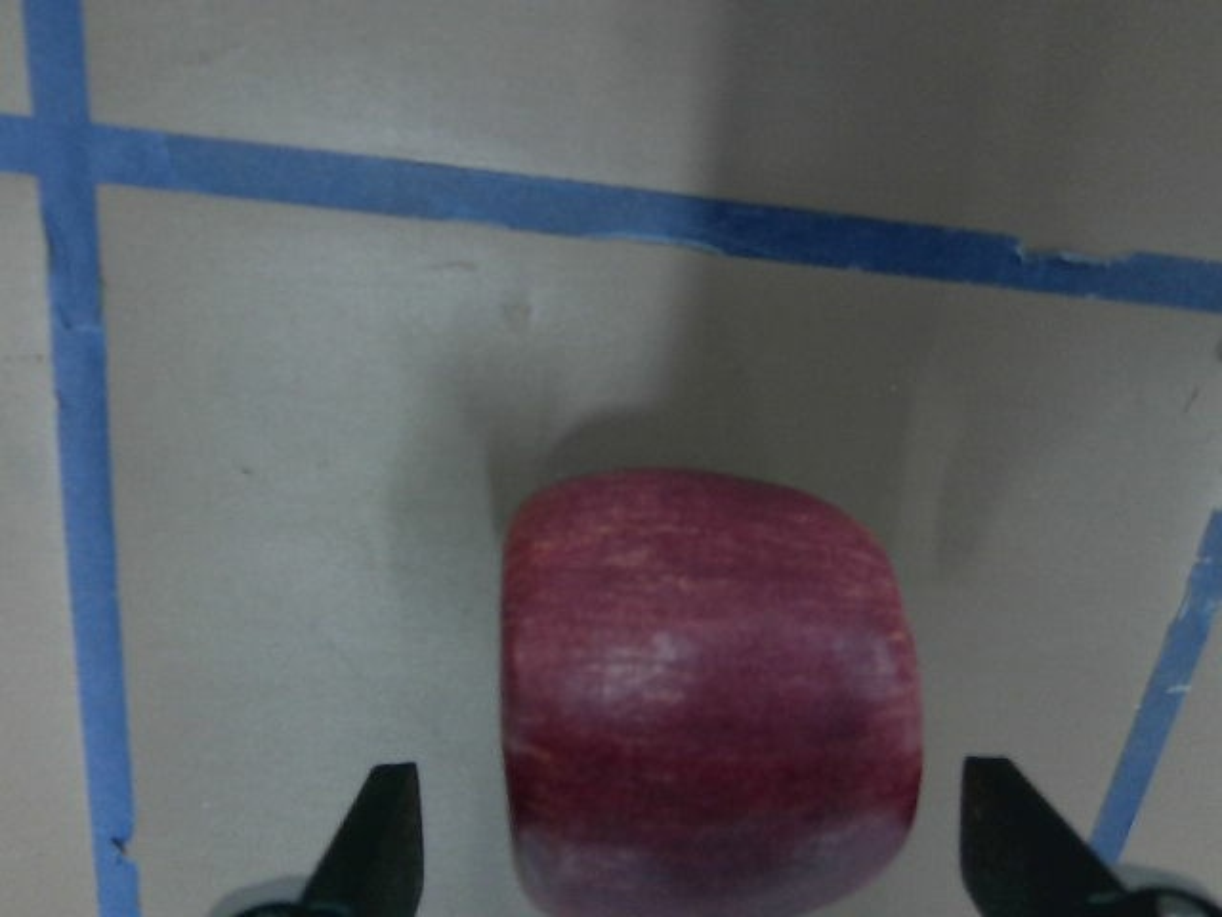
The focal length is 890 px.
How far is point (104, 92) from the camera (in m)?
0.151
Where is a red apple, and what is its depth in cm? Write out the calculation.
Pixel: (711, 715)
Edge pixels: (503, 693), (917, 693)
Apparent span = 917 - 503 = 414 px
True span ≈ 6.2 cm
Distance from the camera = focal length * true span / apparent span = 890 * 6.2 / 414 = 13.3 cm
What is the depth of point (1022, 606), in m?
0.200
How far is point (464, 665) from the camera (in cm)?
19.6
